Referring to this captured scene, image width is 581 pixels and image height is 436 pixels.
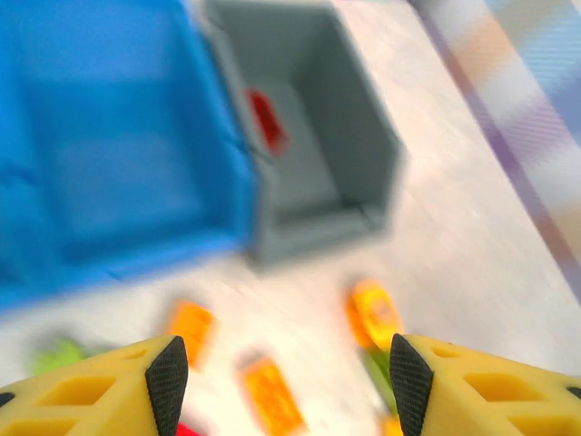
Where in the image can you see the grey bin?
(318, 218)

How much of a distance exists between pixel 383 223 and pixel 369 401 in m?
0.180

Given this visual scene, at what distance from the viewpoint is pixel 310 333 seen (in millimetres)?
360

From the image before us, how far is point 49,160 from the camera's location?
1.073 ft

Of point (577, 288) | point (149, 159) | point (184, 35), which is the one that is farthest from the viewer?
point (577, 288)

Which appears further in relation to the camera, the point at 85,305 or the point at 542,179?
the point at 542,179

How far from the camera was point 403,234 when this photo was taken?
0.451m

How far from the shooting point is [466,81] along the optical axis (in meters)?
0.671

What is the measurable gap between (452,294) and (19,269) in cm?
44.2

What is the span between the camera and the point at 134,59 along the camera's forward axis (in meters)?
0.364

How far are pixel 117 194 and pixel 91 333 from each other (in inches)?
5.00

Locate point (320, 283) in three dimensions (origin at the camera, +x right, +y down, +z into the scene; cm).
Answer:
(3.8, 7.0, 38.5)

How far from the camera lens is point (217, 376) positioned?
0.315 metres

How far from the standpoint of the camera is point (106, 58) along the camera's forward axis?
350 millimetres

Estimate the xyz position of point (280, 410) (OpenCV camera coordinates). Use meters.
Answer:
(-0.004, 0.164, 0.305)

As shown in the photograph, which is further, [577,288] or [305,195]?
[577,288]

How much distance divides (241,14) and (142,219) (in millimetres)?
220

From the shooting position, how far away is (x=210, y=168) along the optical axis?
1.108 feet
